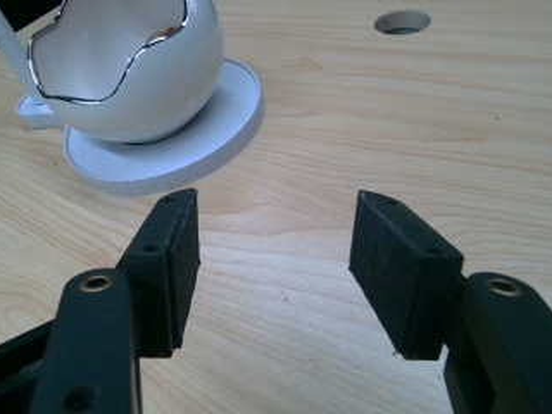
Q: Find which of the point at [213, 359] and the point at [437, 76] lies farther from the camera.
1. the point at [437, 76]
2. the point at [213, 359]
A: 1
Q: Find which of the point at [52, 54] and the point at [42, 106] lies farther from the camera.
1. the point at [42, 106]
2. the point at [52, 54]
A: 1
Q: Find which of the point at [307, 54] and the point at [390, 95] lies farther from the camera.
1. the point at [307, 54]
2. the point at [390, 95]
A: 1
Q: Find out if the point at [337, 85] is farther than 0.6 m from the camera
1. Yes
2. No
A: 2
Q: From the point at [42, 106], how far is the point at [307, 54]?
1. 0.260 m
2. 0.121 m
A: 1
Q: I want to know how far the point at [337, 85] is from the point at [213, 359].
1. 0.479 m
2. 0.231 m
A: 2
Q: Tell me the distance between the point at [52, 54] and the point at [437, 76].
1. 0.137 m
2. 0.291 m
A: 2
